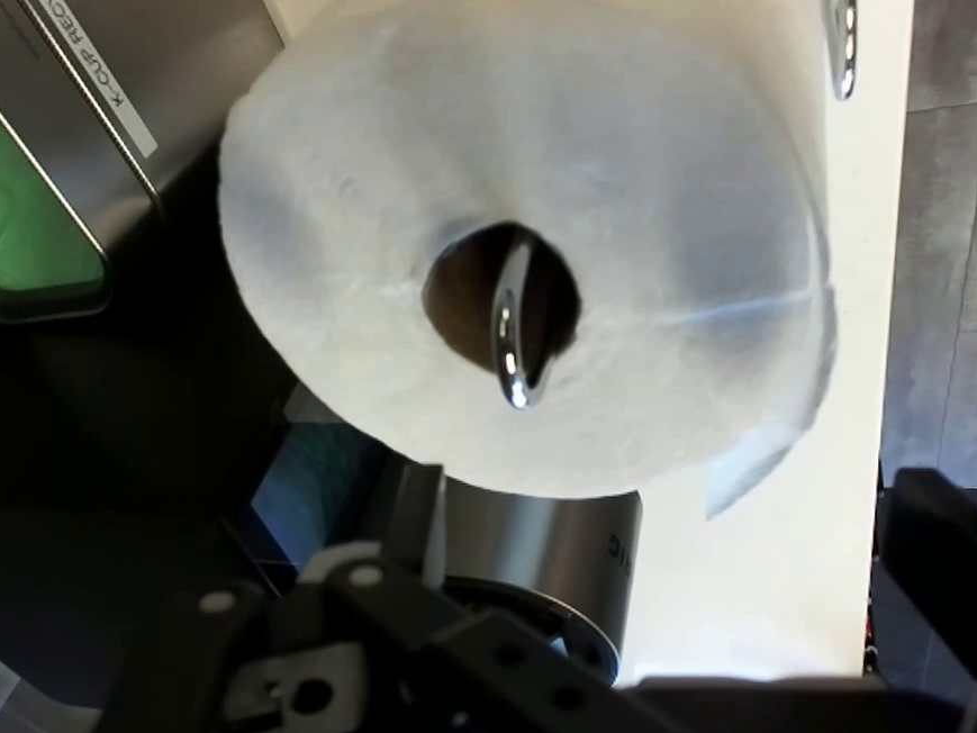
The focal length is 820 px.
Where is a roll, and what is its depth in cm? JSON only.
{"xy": [594, 125], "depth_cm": 16.0}
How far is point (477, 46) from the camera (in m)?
0.155
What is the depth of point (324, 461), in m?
0.356
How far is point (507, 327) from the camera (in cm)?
17.1
